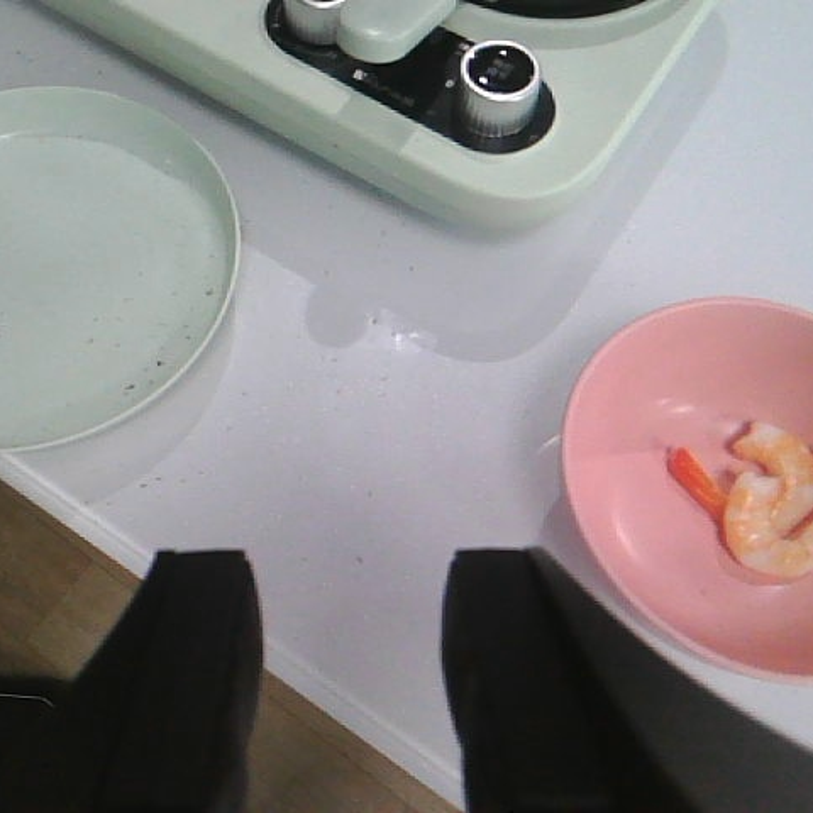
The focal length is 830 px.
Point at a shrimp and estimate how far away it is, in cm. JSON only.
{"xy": [771, 447], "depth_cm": 32.4}
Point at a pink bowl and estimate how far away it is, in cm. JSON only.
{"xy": [700, 368], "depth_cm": 32.5}
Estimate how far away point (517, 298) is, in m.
0.376
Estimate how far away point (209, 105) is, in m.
0.421
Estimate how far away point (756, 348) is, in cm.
31.7
